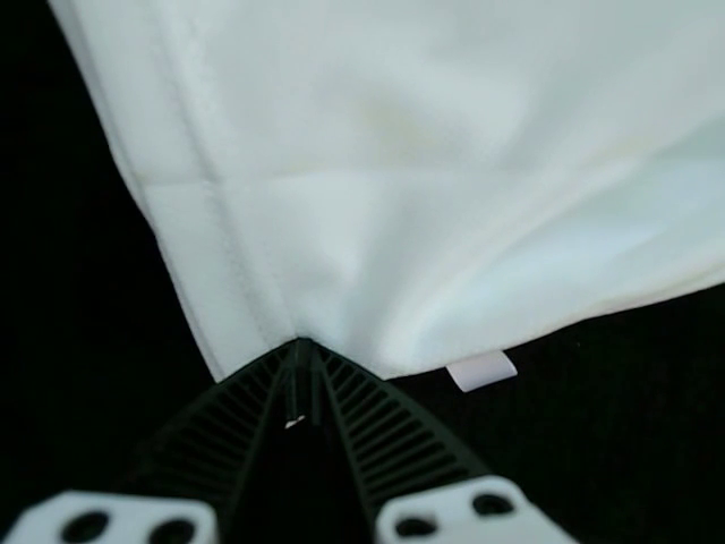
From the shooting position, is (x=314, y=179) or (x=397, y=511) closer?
(x=397, y=511)

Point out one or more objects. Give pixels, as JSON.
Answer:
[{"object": "small white tag", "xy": [482, 370]}]

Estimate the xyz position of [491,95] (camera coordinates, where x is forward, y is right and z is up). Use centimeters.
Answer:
(13.5, 3.7, 4.4)

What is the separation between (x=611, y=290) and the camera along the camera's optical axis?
0.144 metres

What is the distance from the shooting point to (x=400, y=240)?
0.142 metres

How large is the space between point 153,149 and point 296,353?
0.063m

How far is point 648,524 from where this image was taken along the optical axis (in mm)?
142

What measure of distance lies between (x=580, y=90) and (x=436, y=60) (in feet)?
0.133

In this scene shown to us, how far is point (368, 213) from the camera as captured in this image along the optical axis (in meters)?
0.140

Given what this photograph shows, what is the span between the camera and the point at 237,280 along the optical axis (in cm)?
14.0

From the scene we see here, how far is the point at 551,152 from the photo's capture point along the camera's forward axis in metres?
0.141

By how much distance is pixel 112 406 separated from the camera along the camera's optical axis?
0.449ft

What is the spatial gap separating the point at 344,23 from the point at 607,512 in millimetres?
147

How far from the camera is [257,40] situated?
12.6 cm

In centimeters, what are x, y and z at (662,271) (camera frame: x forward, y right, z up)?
(14.4, 8.7, -0.2)

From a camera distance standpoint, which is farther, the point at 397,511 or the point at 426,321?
the point at 426,321
